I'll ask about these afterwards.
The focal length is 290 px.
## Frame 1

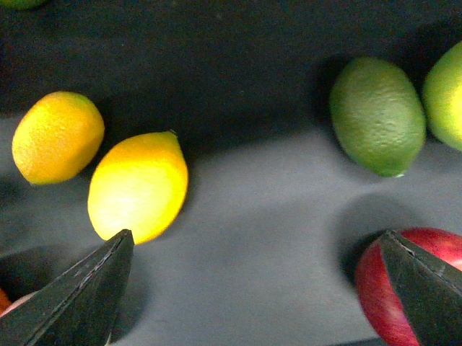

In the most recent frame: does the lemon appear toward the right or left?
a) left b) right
a
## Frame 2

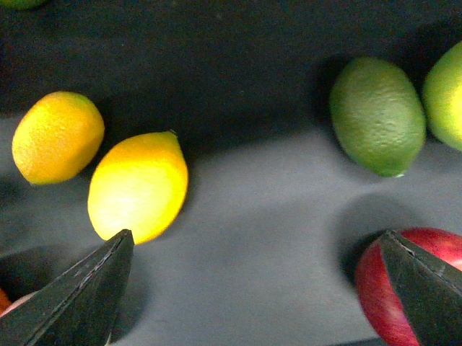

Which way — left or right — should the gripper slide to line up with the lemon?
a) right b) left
b
